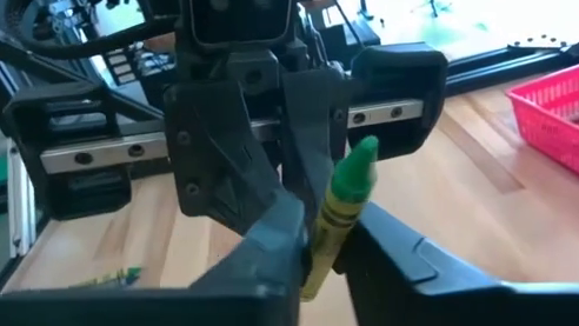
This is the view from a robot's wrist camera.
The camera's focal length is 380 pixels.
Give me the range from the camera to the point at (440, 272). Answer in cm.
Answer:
6.4 centimeters
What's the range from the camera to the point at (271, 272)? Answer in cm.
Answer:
6.4 centimeters
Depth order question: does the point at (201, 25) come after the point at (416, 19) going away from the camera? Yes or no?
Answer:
no
